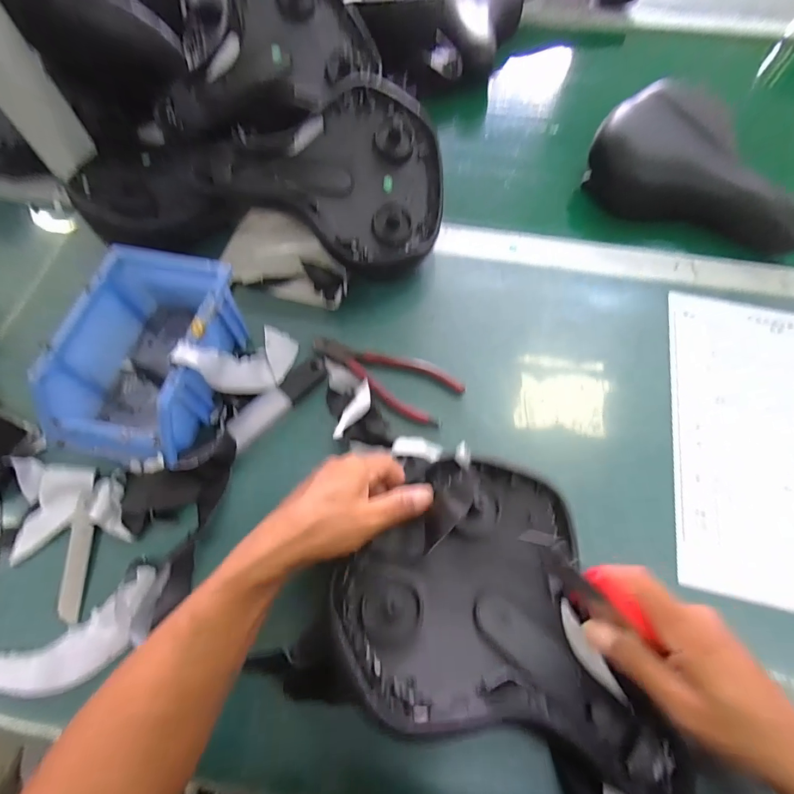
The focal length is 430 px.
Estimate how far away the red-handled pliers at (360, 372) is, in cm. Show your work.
Edge pixels: (313, 348), (438, 422)
Physical size across the view ≈ 14.1 cm
Size in the image = sqrt((438 - 313)^2 + (422 - 348)^2) = 145 px
Depth = focal length * physical size / size in the image = 430 * 14.1 / 145 = 41.8 cm
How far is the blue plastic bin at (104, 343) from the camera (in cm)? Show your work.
Edge pixels: (190, 257), (91, 456)
Physical size across the view ≈ 20.0 cm
Size in the image = sqrt((190 - 91)^2 + (456 - 257)^2) = 222 px
Depth = focal length * physical size / size in the image = 430 * 20.0 / 222 = 38.7 cm
